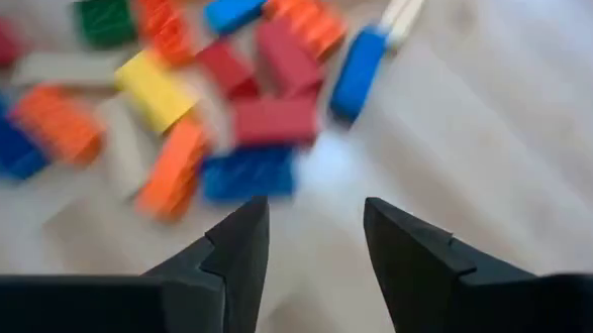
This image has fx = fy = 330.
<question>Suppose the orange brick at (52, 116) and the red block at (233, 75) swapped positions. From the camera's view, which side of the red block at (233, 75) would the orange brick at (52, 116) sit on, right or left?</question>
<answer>right</answer>
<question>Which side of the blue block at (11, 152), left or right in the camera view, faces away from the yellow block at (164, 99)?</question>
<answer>left</answer>
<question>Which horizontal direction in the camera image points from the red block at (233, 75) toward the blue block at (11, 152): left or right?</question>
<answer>left</answer>
